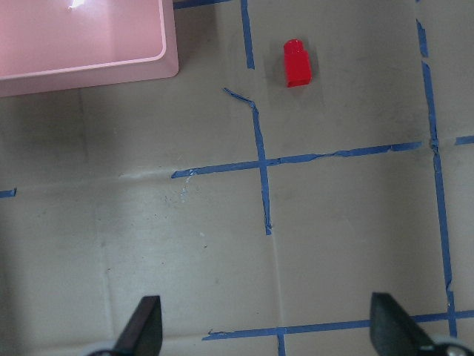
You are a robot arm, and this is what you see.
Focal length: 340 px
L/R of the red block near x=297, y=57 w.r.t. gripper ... Right
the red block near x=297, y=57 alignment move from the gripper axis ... 6.4 centimeters right, then 18.2 centimeters up
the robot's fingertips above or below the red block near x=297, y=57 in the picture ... Below
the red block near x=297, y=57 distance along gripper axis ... 31.4 centimeters
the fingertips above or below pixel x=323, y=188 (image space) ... Below
